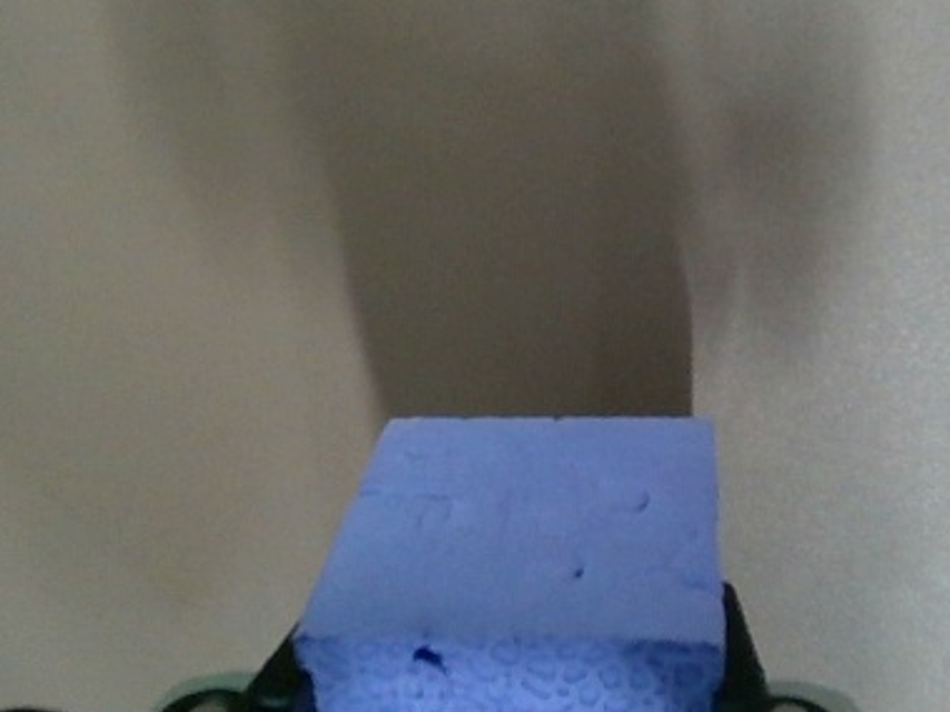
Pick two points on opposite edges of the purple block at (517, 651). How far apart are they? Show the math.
Real span ≈ 5.3 cm
Edges: (299, 651), (720, 651)
Span in the image = 720 − 299 = 421 px
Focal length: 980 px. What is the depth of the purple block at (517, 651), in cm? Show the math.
Distance = focal length × real span ÷ span in the image = 980 × 5.3 ÷ 421 = 12.3 cm
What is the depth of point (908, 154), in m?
0.17
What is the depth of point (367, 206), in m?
0.20
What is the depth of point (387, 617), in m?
0.12
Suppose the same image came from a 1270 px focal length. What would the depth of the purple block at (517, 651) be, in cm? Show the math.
Distance = focal length × real span ÷ span in the image = 1270 × 5.3 ÷ 421 = 16.0 cm
